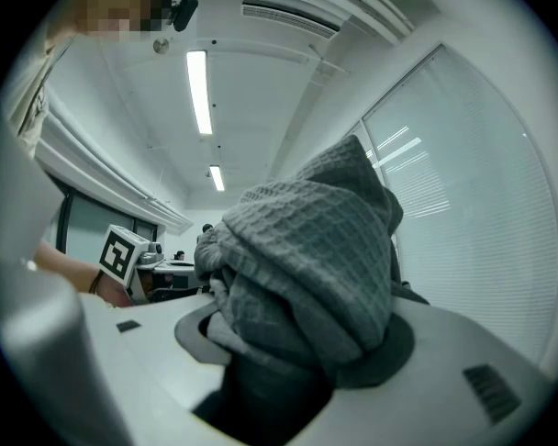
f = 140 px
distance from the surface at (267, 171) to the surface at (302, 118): 181 cm
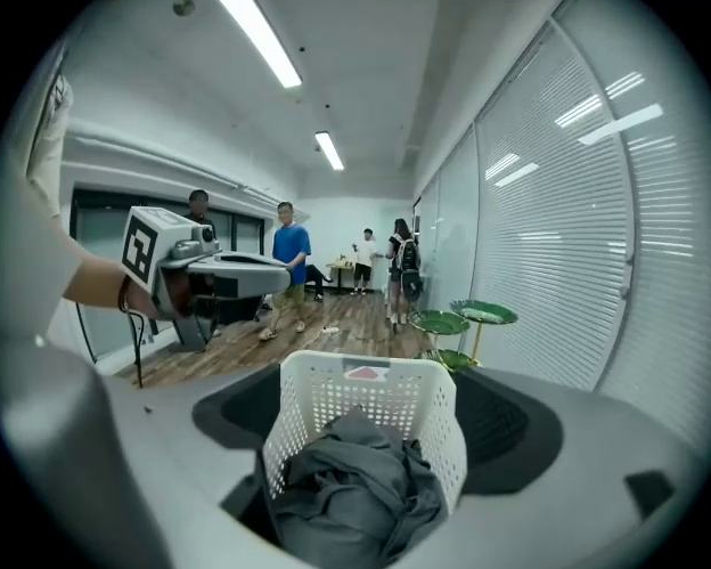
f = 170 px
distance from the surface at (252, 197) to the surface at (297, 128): 147 cm
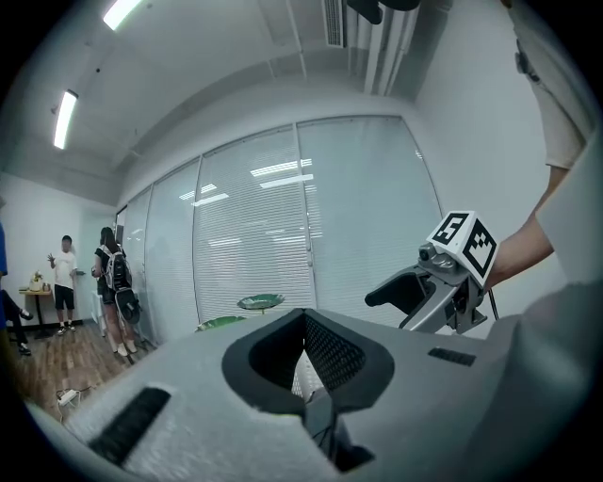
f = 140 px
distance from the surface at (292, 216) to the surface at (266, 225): 22 cm
